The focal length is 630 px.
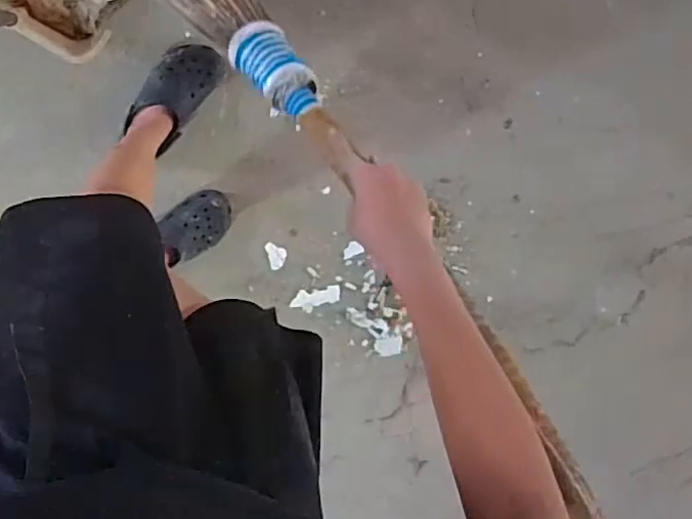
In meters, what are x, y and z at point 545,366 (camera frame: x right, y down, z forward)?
(0.529, 0.255, 1.557)

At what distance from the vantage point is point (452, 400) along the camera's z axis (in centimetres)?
42.5

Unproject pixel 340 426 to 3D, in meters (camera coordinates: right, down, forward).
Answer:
(-0.005, 0.401, 1.497)

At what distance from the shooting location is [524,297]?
140.8 centimetres

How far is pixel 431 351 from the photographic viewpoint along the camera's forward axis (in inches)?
17.69

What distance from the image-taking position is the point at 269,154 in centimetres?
110.5

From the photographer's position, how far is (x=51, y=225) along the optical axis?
1.890ft

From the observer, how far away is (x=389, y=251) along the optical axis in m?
0.49

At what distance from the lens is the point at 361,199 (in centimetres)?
52.7

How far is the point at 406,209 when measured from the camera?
493 millimetres

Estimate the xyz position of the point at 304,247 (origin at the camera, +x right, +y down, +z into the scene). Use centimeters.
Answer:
(-8.1, -2.4, 122.6)

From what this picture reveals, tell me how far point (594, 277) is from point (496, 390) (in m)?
1.17

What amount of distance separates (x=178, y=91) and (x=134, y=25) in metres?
0.13

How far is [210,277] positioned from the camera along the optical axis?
115.6 centimetres
